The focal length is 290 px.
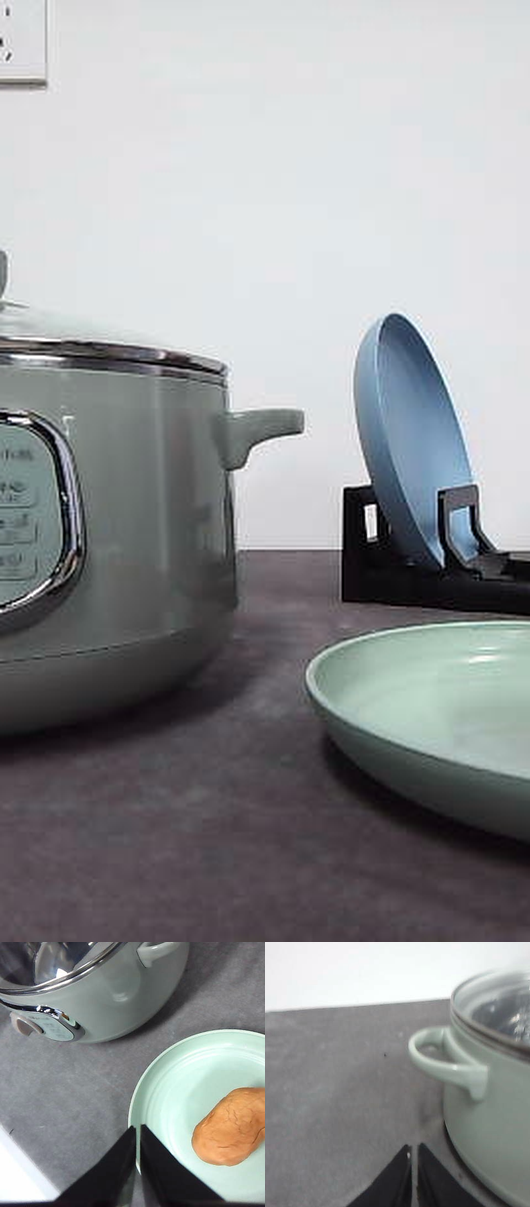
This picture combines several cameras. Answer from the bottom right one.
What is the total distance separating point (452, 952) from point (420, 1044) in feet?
1.74

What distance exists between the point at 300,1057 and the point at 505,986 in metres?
0.35

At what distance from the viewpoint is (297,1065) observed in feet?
1.58

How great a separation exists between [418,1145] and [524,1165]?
13.4 centimetres

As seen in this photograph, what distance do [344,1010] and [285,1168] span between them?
0.49 meters

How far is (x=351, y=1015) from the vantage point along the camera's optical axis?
2.232ft

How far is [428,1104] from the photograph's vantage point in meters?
0.36

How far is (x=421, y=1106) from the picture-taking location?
1.171 ft

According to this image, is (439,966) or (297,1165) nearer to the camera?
(297,1165)

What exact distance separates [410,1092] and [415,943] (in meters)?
0.42

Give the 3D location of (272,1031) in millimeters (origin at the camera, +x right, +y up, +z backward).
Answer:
(-255, 87, -626)

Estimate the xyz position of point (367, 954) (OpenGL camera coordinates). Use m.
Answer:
(-0.067, 0.270, -0.673)

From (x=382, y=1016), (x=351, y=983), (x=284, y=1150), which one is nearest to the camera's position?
(x=284, y=1150)

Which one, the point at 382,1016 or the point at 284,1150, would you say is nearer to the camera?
the point at 284,1150

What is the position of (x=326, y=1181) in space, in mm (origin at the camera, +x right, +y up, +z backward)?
(-65, -99, -273)

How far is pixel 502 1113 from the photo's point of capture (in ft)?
0.58

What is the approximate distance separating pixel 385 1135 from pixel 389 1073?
13.5 centimetres

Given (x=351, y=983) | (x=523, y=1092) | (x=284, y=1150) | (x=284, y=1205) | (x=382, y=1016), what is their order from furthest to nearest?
(x=351, y=983)
(x=382, y=1016)
(x=284, y=1150)
(x=284, y=1205)
(x=523, y=1092)

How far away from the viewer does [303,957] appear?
2.209 ft

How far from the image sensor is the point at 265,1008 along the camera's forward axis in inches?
28.61

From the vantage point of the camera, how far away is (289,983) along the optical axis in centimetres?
70.0

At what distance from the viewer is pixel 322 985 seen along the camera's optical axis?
2.311ft
